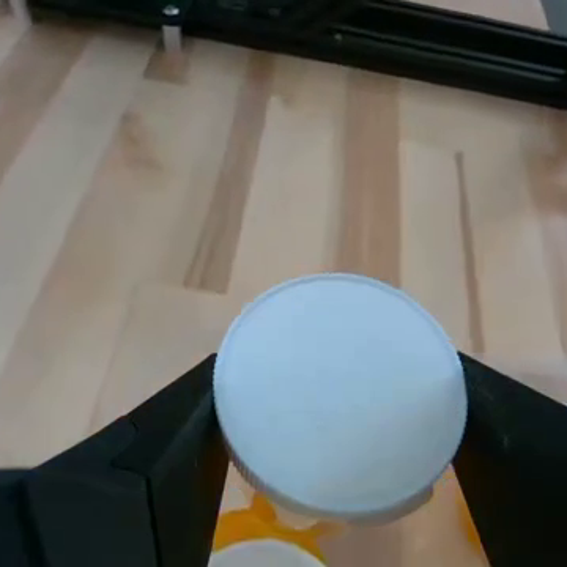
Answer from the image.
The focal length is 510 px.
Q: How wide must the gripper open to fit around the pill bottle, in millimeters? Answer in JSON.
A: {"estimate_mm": 43}
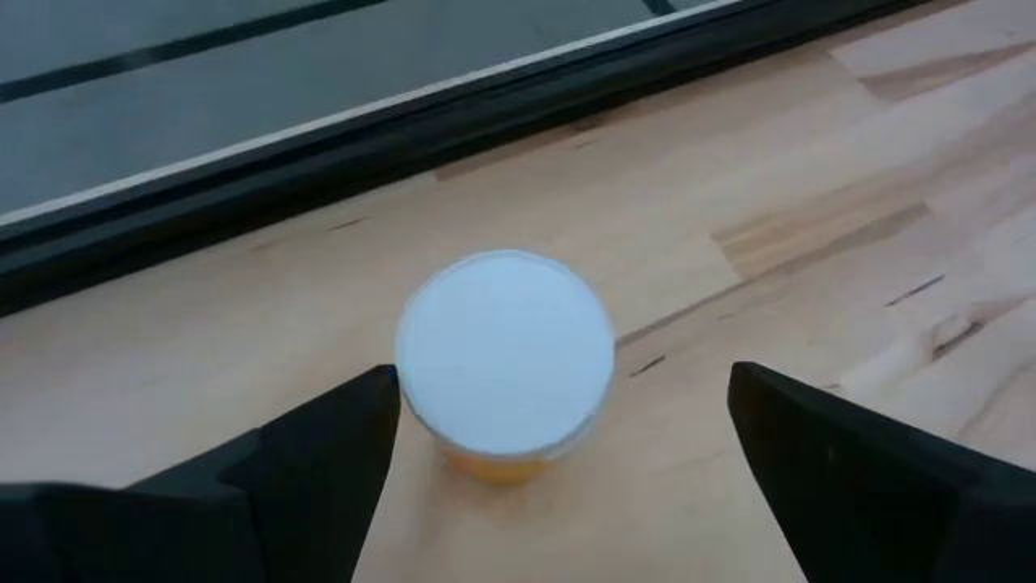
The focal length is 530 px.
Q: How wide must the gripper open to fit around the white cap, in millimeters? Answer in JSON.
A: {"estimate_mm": 44}
